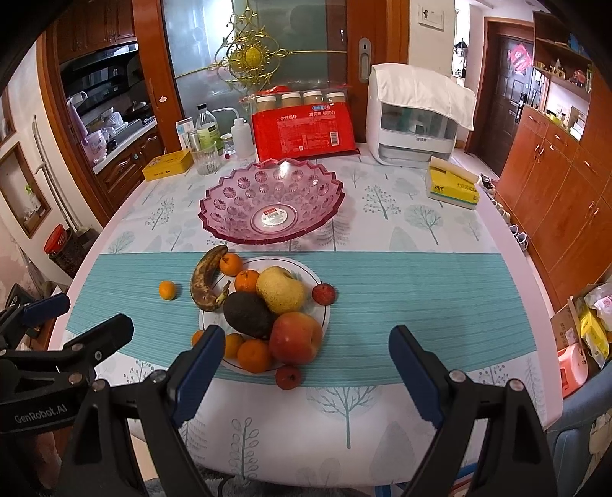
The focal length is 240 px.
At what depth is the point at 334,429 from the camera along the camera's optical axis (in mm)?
233

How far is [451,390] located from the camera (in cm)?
6.6

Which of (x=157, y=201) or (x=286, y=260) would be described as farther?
(x=157, y=201)

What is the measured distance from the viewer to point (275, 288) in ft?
0.976

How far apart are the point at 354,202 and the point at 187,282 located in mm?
379

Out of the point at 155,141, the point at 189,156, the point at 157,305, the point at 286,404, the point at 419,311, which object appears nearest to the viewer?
the point at 286,404

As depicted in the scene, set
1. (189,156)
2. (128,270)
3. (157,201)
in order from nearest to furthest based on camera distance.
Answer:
(128,270) → (157,201) → (189,156)

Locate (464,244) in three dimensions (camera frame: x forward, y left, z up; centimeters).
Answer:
(40.7, -32.9, 4.0)

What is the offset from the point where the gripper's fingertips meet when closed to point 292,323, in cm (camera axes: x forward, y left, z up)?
(14.0, 1.8, -3.5)

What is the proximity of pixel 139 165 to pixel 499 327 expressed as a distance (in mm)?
2096

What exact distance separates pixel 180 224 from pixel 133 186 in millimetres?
1362

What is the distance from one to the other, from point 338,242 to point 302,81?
587 mm

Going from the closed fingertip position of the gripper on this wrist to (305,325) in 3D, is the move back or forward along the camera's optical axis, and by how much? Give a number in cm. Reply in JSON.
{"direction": "forward", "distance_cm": 14.1}

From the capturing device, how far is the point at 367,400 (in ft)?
0.831

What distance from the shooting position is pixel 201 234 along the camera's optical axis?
17.98 inches

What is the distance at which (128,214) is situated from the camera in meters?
0.543

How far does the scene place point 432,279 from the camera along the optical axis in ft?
1.186

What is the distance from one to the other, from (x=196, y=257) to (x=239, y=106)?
605mm

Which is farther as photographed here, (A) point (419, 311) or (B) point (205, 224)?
(B) point (205, 224)

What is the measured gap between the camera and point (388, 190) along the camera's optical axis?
20.59 inches

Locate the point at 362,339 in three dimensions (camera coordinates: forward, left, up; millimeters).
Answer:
(308, -78, -106)

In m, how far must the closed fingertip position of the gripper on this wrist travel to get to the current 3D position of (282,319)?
0.154

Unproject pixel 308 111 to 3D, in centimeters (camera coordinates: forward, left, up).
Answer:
(53.8, -0.6, 41.0)

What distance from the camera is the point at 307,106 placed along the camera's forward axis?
53.1 cm

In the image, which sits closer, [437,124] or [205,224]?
[205,224]

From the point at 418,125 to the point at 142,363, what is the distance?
80.1 centimetres

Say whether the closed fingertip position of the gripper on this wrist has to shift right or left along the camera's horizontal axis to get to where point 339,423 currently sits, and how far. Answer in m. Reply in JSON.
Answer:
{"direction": "right", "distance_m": 0.039}
